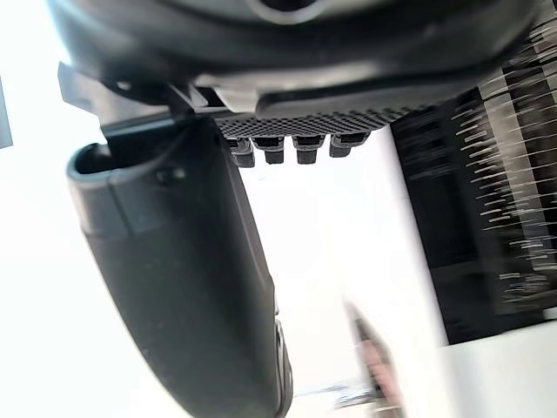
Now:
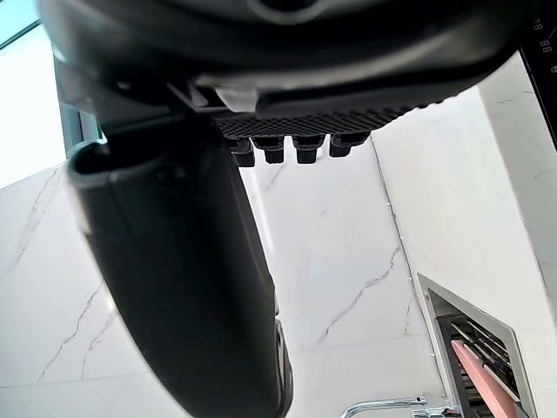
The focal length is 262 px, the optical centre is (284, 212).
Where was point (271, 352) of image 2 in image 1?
on the gripper
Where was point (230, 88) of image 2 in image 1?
on the gripper
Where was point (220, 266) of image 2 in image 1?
on the gripper
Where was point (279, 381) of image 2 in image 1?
on the gripper
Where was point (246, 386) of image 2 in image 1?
on the gripper
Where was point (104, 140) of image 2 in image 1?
on the gripper
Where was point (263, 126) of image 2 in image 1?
on the gripper
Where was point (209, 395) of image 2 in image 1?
on the gripper
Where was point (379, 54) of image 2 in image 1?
on the gripper
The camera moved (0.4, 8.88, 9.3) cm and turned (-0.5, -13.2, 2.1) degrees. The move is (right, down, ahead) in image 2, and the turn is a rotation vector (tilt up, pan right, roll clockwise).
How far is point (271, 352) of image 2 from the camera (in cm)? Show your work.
In image 1: it moves with the camera, so can't triangulate
Depth: about 7.3 cm
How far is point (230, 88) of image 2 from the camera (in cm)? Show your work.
In image 1: it moves with the camera, so can't triangulate
Depth: about 5.5 cm
